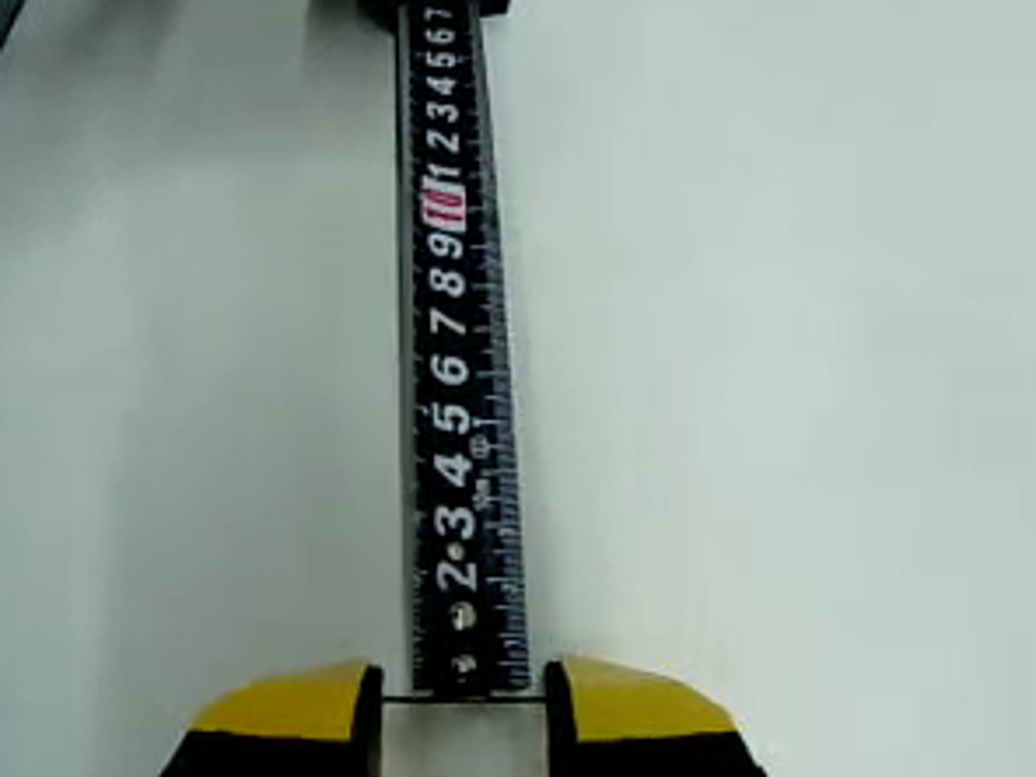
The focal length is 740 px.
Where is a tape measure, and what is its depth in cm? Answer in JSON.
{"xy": [463, 488], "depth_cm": 13.5}
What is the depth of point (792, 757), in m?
0.11
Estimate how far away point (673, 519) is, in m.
0.13
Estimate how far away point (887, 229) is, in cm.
15.0
